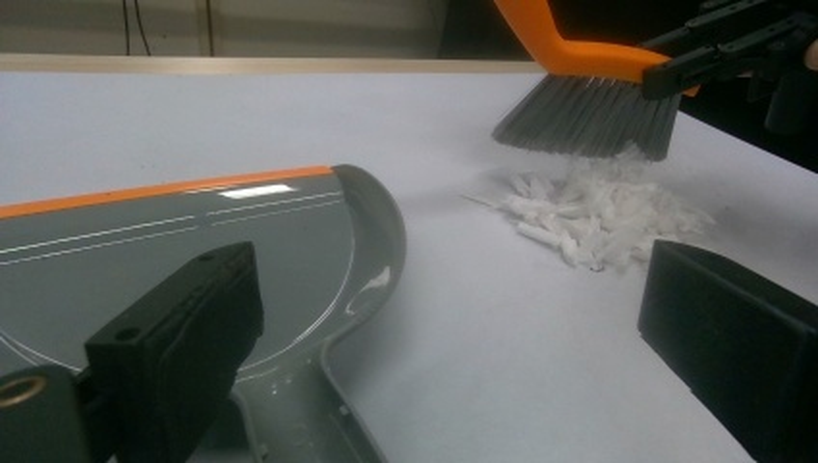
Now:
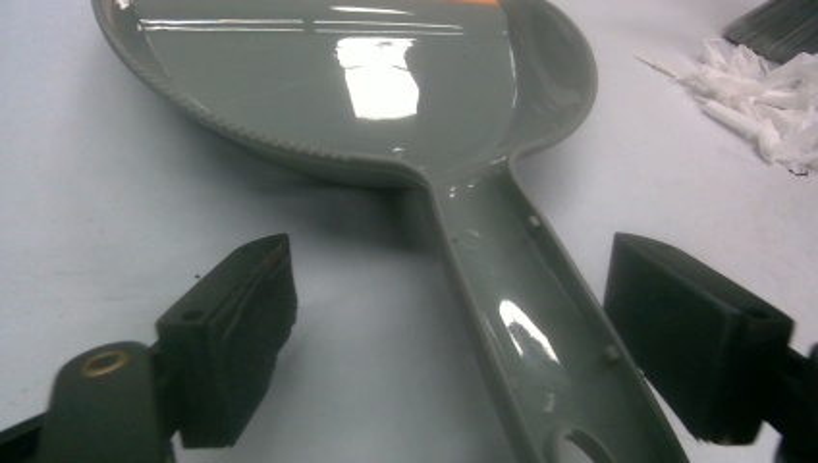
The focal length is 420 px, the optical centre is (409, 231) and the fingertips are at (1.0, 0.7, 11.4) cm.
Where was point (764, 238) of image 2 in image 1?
[578, 337]
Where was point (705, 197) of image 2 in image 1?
[527, 312]
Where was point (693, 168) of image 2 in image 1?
[515, 287]
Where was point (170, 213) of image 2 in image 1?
out of view
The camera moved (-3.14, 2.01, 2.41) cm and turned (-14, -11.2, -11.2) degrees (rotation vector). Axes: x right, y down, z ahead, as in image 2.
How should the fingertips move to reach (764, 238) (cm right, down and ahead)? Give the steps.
Same point in image 1: (578, 337)
Lens distortion: small
Without the rotation = (578, 337) rotated by (14, 11.2, 11.2) degrees = (657, 278)
Shift in x = 657 − 764 = -107 px
Pixels from centre = 657 − 409 = 248 px
Depth = (focal length × move right − pixels from centre × move ahead) ÷ shift = (420 × (-3.14) − 248 × 2.41) ÷ (-107) = (-1318.8 − 597.68) ÷ (-107) = -1916.48 ÷ (-107) = 17.9 cm
Right of the camera ≈ 15.3 cm
Down from the camera ≈ 0.3 cm
Offset = (right, down, depth) − fingertips = (15.3, 0.3, 17.9) − (1.0, 0.7, 11.4) = (14.3, -0.4, 6.5) cm
Between the fingers? no
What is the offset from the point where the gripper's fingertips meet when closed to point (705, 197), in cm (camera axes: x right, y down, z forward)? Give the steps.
Same point in image 1: (527, 312)
Lens distortion: small
Without the rotation = (527, 312) rotated by (14, 11.2, 11.2) degrees = (608, 242)
Shift in x = 608 − 705 = -97 px
Pixels from centre = 608 − 409 = 199 px
Depth = (focal length × move right − pixels from centre × move ahead) ÷ shift = (420 × (-3.14) − 199 × 2.41) ÷ (-97) = (-1318.8 − 479.59) ÷ (-97) = -1798.39 ÷ (-97) = 18.5 cm
Right of the camera = (x − centre x) × depth ÷ focal length = (705 − 409) × 18.5 ÷ 420 = 13.0 cm
Down from the camera = (y − centre y) × depth ÷ focal length = (197 − 231) × 18.5 ÷ 420 = -1.5 cm
Offset = (right, down, depth) − fingertips = (13.0, -1.5, 18.5) − (1.0, 0.7, 11.4) = (12.0, -2.2, 7.1) cm
Between the fingers? no
